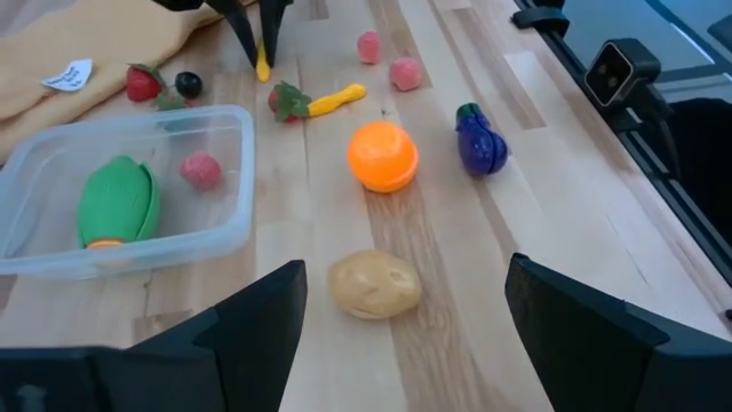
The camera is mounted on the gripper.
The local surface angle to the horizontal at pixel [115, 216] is 14°.
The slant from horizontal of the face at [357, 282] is 14°.
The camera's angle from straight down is 34°.
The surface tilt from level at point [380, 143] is 6°.
